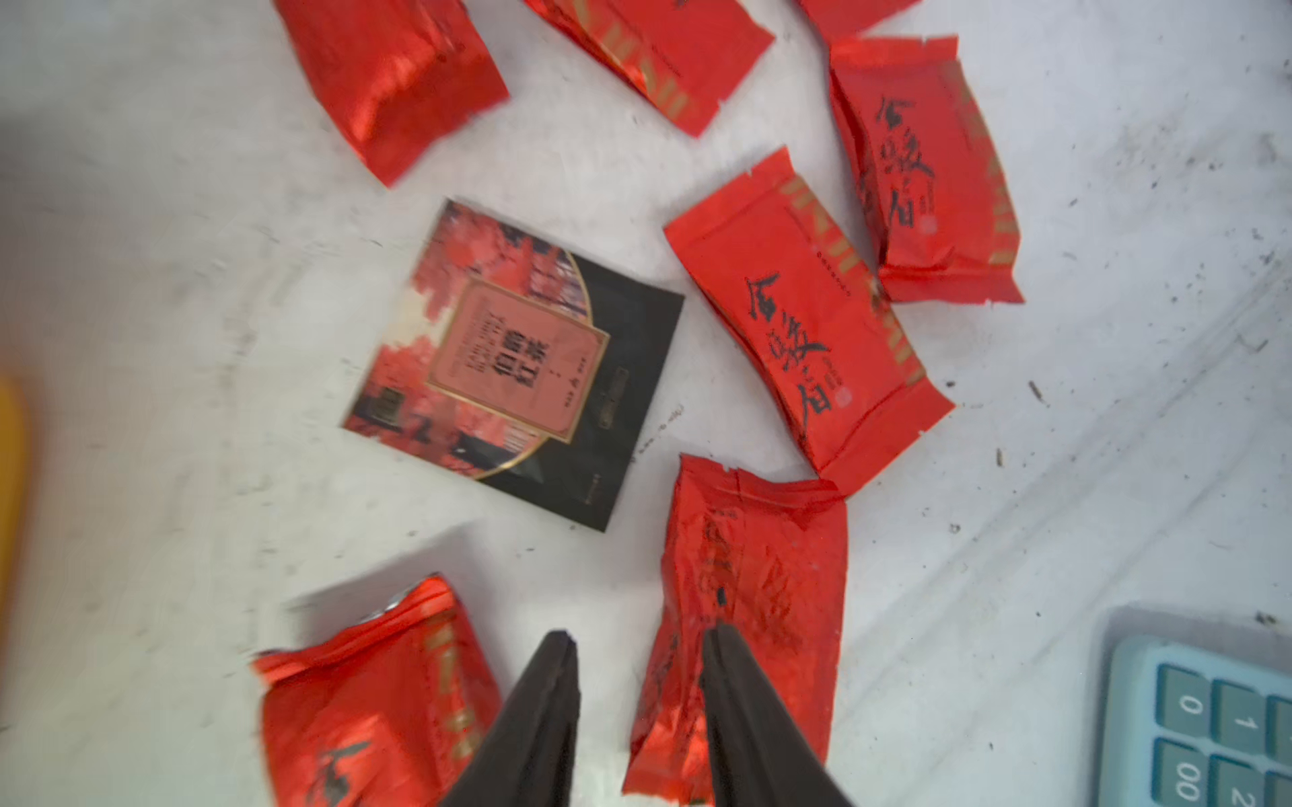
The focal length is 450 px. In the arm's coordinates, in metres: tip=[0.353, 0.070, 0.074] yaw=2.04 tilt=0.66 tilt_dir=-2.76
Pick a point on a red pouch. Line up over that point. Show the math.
Red pouch: pixel (917, 141)
Spot straight below the gripper: (629, 593)
Offset right in the picture ≈ 0.101 m
Offset up in the picture ≈ 0.147 m
Picture right, in the arm's axes = (cos(yaw), sin(yaw)) = (cos(2.04), sin(2.04)) = (-0.452, 0.892)
Picture up, in the arm's axes = (-sin(yaw), cos(yaw)) = (-0.892, -0.452)
Move = offset right × picture right + offset up × picture up = 0.101 × (-0.452, 0.892) + 0.147 × (-0.892, -0.452) = (-0.177, 0.024) m
Goal = tip + move = (0.353, 0.070) + (-0.177, 0.024) = (0.176, 0.094) m
Distance to move = √((-0.177)² + 0.024²) = 0.179 m
Lined up already (within 0.02 m)? 0.179 ≥ 0.02, so no
